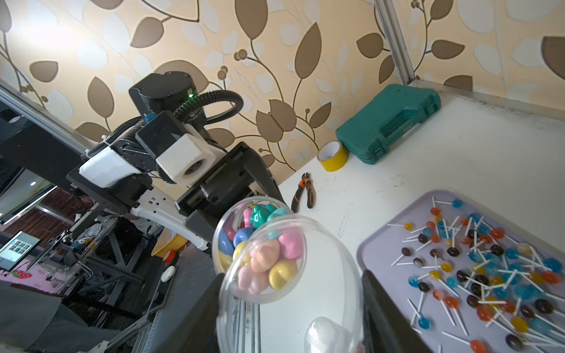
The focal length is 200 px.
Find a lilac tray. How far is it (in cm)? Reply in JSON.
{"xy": [379, 249], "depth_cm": 39.4}
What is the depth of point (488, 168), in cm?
36.4
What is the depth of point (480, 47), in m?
0.410
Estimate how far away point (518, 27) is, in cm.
33.9
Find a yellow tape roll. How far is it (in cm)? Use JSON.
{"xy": [332, 148], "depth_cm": 65.9}
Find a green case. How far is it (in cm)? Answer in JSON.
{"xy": [403, 106], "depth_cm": 54.0}
